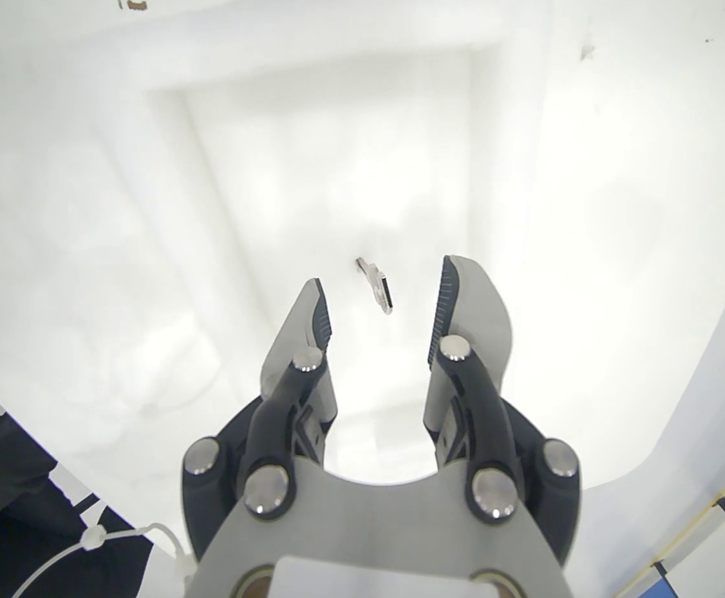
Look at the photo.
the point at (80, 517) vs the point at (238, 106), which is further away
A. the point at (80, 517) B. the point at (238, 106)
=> A
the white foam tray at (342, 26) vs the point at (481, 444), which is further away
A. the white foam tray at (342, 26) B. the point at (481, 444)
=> A
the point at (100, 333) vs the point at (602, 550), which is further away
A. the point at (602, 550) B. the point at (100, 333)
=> A
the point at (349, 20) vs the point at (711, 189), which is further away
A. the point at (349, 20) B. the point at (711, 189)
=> B
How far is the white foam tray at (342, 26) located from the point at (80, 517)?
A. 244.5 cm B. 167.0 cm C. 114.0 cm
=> C
